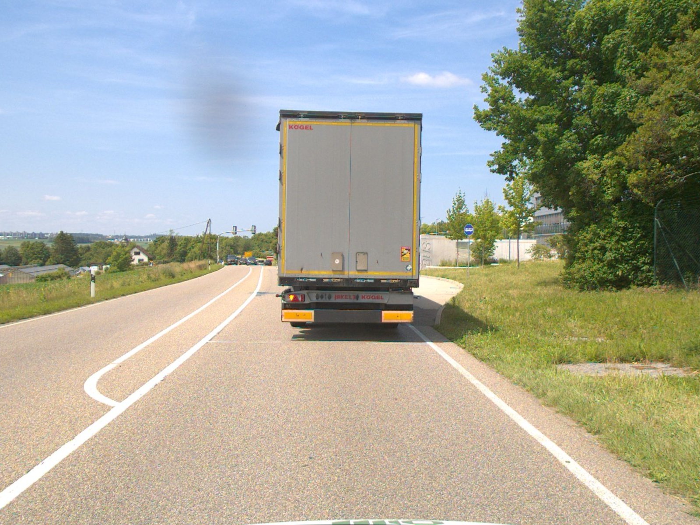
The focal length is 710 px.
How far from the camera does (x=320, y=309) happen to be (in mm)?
13132

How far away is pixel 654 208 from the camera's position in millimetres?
21717

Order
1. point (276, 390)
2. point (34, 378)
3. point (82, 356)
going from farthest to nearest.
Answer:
point (82, 356) → point (34, 378) → point (276, 390)

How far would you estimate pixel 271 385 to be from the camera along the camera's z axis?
827 centimetres

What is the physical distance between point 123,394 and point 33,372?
228cm

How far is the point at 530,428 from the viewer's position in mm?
6353

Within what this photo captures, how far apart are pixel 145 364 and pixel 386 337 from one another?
15.7ft

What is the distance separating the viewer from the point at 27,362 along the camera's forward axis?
33.7ft

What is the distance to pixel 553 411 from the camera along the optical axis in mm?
7114

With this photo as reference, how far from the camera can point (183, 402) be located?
23.7 feet

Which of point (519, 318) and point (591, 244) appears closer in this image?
point (519, 318)

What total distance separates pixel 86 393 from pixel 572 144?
22236 mm

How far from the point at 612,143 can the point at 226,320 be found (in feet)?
43.7

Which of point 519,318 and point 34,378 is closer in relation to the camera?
point 34,378

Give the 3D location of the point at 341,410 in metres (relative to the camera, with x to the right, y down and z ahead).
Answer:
(-0.09, 1.39, 6.98)

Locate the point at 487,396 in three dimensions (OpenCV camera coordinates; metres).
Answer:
(1.53, 1.41, 7.85)

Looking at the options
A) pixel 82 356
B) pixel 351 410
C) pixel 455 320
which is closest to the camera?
pixel 351 410

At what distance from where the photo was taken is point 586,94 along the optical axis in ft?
73.7

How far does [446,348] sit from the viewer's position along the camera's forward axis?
1182 cm

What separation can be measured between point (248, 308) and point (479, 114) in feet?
36.1

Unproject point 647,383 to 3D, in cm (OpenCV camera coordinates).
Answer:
(352, 136, 836)

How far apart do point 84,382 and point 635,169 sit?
17.6 metres
